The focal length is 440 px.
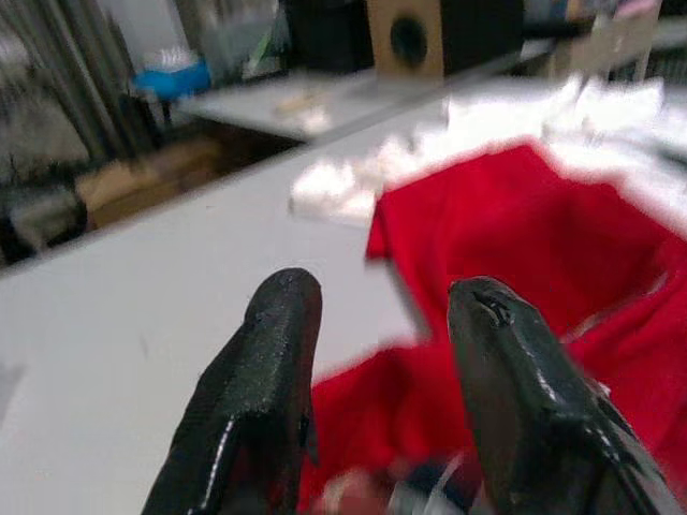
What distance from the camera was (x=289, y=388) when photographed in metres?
0.06

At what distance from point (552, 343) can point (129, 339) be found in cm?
37.7

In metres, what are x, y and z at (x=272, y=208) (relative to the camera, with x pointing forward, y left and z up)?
(0.539, 0.090, 0.062)

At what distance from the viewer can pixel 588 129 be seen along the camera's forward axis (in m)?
0.52

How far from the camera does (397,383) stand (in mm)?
204

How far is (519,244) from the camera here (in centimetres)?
28.0

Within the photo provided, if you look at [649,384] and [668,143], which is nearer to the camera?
[649,384]

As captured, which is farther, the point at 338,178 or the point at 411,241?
the point at 338,178

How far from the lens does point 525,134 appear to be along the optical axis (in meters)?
0.55

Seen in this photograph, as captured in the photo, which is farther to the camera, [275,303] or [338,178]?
[338,178]

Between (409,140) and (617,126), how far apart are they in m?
0.26

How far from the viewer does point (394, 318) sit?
0.34 metres

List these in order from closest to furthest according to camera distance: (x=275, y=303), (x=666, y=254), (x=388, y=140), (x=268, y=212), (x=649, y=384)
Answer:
1. (x=275, y=303)
2. (x=649, y=384)
3. (x=666, y=254)
4. (x=268, y=212)
5. (x=388, y=140)

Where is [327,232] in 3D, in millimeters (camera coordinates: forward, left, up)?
(467, 19, 29)

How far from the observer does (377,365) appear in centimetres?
20.4

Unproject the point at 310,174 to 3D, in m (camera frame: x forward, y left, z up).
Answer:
(0.562, 0.045, 0.108)

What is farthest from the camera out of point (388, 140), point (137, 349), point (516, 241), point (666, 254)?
point (388, 140)

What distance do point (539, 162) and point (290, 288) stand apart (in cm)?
35.6

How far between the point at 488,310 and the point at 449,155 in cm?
48.5

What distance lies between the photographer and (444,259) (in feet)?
1.06

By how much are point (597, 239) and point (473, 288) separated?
0.19 metres

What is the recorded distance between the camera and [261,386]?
0.201 ft

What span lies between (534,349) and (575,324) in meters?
0.22
